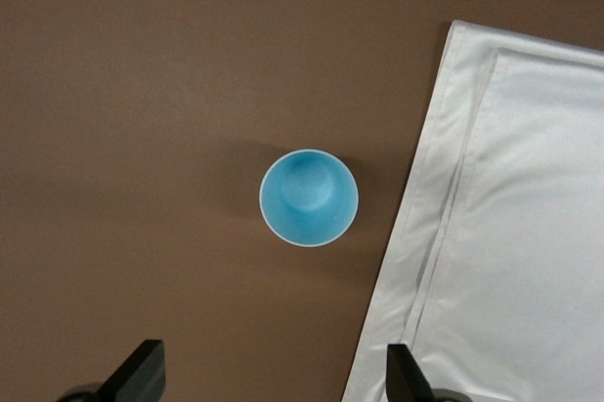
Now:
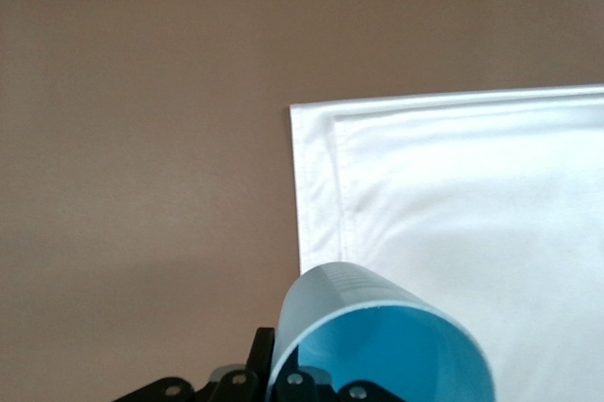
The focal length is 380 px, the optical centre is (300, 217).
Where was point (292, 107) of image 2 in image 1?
[457, 24]
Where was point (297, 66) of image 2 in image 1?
out of view
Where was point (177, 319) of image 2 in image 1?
[260, 217]
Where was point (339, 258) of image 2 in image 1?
[444, 202]
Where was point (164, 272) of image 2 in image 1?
[260, 165]
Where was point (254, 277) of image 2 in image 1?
hidden
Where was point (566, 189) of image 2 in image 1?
out of view
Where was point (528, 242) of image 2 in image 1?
out of view
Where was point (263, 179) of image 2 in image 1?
[395, 95]
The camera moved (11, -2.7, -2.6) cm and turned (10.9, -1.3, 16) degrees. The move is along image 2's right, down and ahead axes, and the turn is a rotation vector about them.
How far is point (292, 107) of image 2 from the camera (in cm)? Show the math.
Match in image 1: (457, 24)
Lens distortion: small
With the camera's turn undone = (457, 24) rotated by (-10.9, 1.3, -16) degrees = (408, 73)
Shift in x = 408 - 292 = 116 px
Pixels from centre = 408 - 300 = 108 px
Depth = (focal length * move right - pixels from centre * move ahead) / shift = (380 * 11 - 108 * (-2.6)) / 116 = (4180 - (-280.8)) / 116 = 4460.8 / 116 = 38.5 cm
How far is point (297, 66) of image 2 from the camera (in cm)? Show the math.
Match in image 1: out of view, so can't triangulate
Estimated depth: about 39.0 cm
